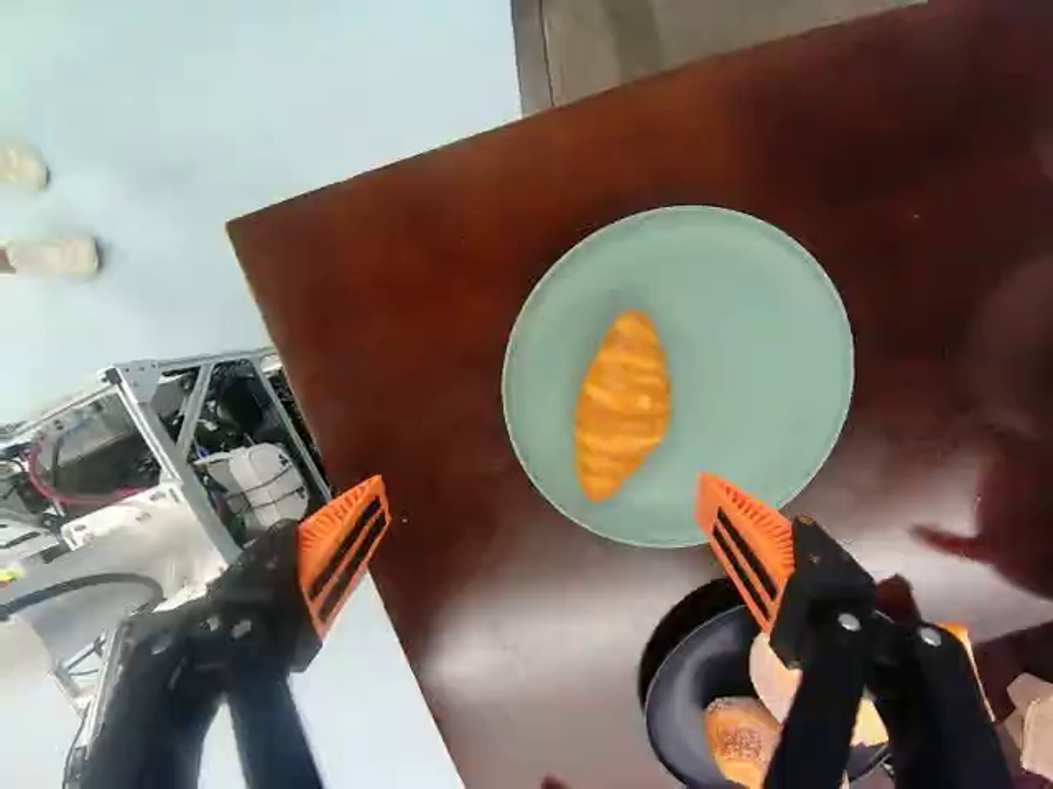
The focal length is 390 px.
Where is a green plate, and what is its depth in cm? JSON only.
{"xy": [765, 355], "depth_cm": 29.3}
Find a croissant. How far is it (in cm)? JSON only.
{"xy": [624, 406], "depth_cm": 27.0}
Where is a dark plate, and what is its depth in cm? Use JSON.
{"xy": [678, 724], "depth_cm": 38.2}
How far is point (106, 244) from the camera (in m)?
1.016
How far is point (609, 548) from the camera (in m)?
0.347
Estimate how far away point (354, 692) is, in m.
1.282
